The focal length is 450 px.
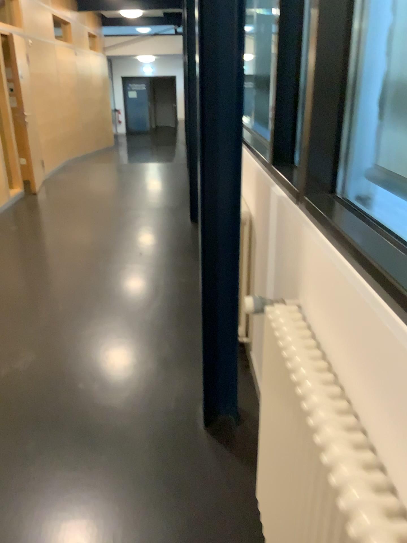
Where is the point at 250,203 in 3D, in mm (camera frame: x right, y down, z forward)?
(187, -244, 1792)

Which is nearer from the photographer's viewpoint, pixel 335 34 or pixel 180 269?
pixel 335 34

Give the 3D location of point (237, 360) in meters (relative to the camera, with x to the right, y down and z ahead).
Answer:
(0.19, 0.52, 2.48)

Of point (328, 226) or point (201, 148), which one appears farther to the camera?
point (201, 148)

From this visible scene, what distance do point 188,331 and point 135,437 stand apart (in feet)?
3.06

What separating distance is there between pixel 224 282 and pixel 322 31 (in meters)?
0.94

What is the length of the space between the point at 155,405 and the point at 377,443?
153cm

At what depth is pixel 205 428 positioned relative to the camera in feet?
6.75

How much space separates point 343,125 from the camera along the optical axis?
1312 mm

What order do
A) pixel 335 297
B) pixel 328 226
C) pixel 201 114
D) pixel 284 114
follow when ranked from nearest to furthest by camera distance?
pixel 335 297 < pixel 328 226 < pixel 201 114 < pixel 284 114

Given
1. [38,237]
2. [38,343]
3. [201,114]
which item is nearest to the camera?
[201,114]

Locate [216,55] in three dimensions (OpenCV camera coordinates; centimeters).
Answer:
(5, -70, 152)

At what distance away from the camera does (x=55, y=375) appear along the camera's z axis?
8.03 ft

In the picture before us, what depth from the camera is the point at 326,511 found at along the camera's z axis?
0.79 metres

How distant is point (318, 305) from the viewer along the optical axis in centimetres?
118

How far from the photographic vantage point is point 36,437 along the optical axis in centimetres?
203

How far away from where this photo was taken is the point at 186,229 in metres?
4.66

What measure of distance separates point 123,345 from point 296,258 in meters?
1.55

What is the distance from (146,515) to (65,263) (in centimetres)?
268

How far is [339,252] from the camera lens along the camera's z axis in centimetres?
104

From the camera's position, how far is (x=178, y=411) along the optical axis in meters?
2.16

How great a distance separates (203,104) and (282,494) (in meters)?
1.25

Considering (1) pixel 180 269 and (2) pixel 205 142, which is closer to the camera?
(2) pixel 205 142
